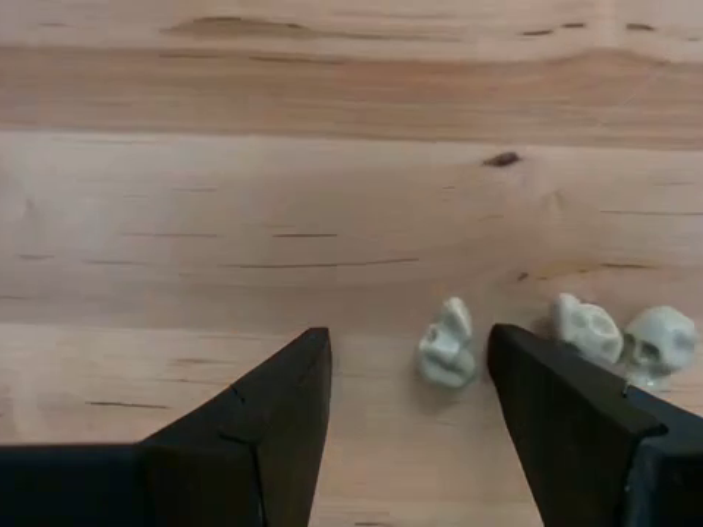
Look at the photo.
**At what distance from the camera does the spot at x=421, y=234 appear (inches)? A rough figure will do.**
I'd say 4 inches.

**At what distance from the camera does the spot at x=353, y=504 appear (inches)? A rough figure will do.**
I'd say 5 inches.

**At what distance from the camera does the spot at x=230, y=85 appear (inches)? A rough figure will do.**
I'd say 4 inches.

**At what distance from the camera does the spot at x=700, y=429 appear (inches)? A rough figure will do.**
I'd say 2 inches.

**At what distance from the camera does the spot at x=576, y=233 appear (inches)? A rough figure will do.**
I'd say 4 inches.

